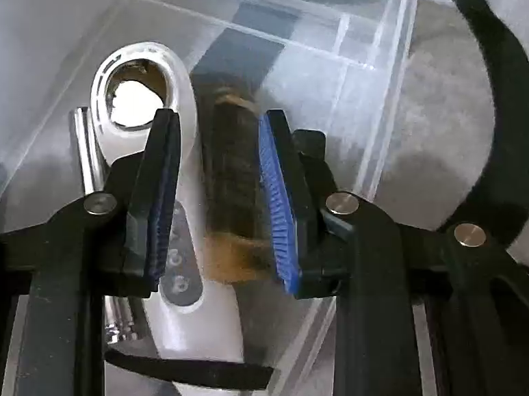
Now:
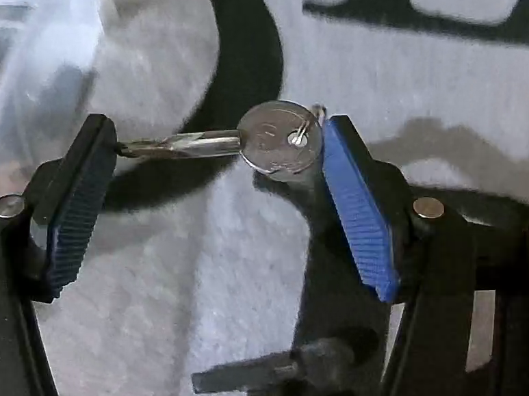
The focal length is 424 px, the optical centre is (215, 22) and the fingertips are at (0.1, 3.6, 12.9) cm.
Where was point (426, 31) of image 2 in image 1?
out of view
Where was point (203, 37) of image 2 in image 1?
[481, 102]
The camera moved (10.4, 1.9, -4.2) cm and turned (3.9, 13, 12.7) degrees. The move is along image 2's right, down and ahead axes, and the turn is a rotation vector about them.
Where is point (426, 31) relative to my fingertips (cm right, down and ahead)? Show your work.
Same point in image 1: out of view, so can't triangulate
Depth by eye ~ 24.0 cm
Right of the camera ~ 13.1 cm
Down from the camera ~ 0.5 cm
From the fingertips = (right, down, depth) - fingertips = (13.1, 0.5, 24.0) - (0.1, 3.6, 12.9) = (13.0, -3.1, 11.1) cm
If I closed now, would that point be between the fingertips? no
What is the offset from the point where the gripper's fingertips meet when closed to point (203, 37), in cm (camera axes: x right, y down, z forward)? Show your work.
Same point in image 1: (481, 102)
Lens distortion: too large to triangulate
Depth by eye ~ 24.8 cm
Right of the camera = (x - centre x) * depth / focal length = (203 - 215) * 24.8 / 424 = -0.7 cm
Down from the camera = (y - centre y) * depth / focal length = (37 - 22) * 24.8 / 424 = 0.9 cm
From the fingertips = (right, down, depth) - fingertips = (-0.7, 0.9, 24.8) - (0.1, 3.6, 12.9) = (-0.8, -2.7, 11.9) cm
If I closed now, would that point be between the fingertips? no
